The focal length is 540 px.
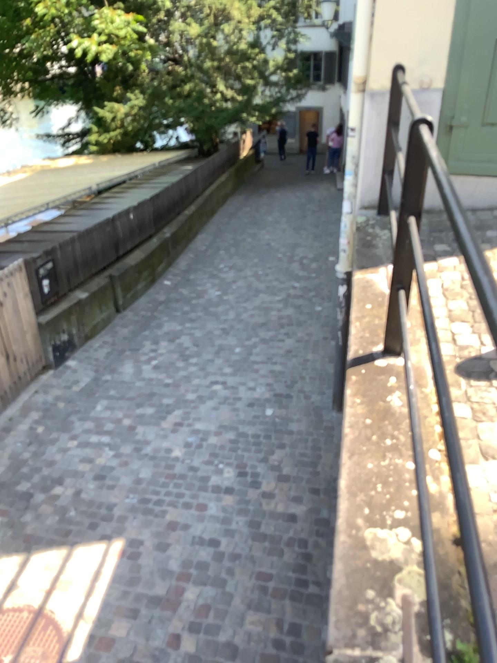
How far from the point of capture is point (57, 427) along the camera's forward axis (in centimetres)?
494

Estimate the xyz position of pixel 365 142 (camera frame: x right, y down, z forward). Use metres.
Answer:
(0.80, -1.30, 3.78)

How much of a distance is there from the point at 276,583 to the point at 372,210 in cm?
256

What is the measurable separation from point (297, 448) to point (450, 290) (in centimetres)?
214

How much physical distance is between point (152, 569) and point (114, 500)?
760 millimetres

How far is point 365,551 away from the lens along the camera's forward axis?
4.93 ft

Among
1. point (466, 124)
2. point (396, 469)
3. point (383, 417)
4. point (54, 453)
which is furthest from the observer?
point (54, 453)

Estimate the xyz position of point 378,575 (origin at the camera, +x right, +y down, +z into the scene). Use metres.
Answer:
(0.34, 0.65, 1.43)

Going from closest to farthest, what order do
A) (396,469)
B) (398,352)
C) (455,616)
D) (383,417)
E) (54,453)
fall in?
(455,616), (396,469), (383,417), (398,352), (54,453)

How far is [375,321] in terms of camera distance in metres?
2.54

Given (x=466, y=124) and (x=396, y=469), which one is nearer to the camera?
(x=396, y=469)

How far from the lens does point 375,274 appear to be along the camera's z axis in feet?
9.81

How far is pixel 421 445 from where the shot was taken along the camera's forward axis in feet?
6.03

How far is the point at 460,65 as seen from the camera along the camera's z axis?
3.37 m

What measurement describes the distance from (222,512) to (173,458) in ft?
2.54

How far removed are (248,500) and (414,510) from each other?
247 cm

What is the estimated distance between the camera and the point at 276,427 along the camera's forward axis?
4.77 m

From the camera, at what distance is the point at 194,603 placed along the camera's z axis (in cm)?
312

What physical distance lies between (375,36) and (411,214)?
2.09 metres

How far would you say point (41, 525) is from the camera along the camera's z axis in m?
3.75

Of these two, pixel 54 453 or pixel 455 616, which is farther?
pixel 54 453

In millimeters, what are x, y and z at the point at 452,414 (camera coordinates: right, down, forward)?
(704, 293, 1877)
